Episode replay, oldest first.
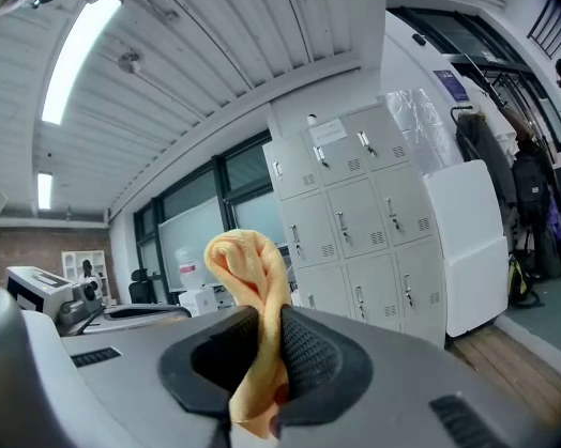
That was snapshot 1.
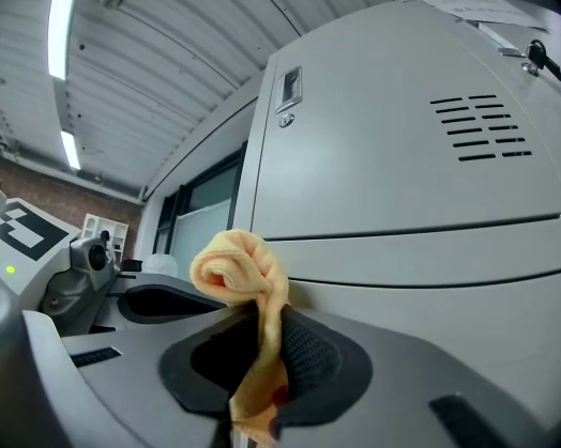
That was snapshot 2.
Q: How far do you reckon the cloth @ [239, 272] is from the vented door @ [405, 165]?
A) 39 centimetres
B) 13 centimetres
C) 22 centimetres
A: B
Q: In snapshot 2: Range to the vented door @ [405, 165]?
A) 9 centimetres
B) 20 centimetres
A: A
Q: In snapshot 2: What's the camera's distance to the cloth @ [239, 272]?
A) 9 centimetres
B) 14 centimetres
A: A
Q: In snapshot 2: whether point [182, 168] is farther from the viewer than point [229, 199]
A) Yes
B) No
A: A
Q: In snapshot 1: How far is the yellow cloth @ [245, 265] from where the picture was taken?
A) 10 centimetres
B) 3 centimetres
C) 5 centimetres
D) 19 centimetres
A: A
